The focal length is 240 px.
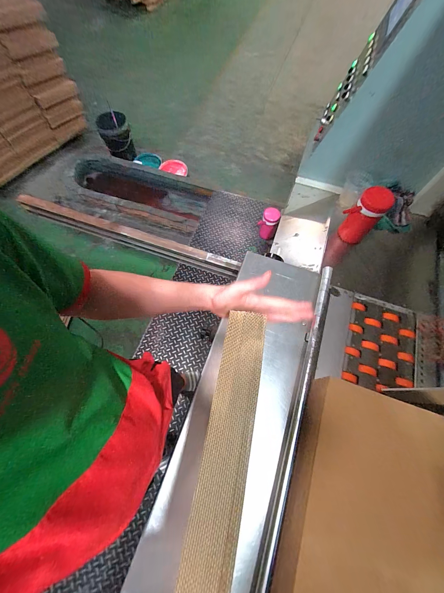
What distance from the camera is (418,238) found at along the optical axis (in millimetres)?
1161

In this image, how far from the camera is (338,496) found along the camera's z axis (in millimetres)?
661

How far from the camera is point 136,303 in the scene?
1.457 feet

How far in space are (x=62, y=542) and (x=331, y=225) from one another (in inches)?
55.92

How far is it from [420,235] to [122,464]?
1477 millimetres

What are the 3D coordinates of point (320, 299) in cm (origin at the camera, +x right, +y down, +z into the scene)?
(34.4, 1.0, 83.0)

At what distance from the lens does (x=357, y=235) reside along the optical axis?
106.4cm

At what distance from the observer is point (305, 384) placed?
72.4 cm

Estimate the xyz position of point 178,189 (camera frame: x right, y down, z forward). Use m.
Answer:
(-0.486, -1.186, 2.654)

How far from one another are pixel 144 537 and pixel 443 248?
62.64 inches

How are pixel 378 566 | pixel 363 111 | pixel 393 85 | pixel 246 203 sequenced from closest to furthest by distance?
pixel 378 566, pixel 393 85, pixel 363 111, pixel 246 203

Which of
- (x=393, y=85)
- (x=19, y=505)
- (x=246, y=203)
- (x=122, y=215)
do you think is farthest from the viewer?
(x=122, y=215)

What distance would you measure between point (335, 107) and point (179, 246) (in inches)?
37.46

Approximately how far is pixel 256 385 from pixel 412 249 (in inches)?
48.76

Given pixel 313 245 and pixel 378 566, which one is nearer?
pixel 378 566

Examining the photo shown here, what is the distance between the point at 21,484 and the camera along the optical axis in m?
0.205

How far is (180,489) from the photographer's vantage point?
69.9 centimetres

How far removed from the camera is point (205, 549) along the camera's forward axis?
0.978 feet

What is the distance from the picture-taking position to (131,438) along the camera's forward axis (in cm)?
35.6

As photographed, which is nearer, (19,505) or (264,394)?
(19,505)

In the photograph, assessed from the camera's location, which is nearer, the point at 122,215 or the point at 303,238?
the point at 303,238

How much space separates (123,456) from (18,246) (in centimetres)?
29.5

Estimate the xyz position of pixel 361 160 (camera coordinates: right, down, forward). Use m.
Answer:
(0.658, -0.642, 1.126)
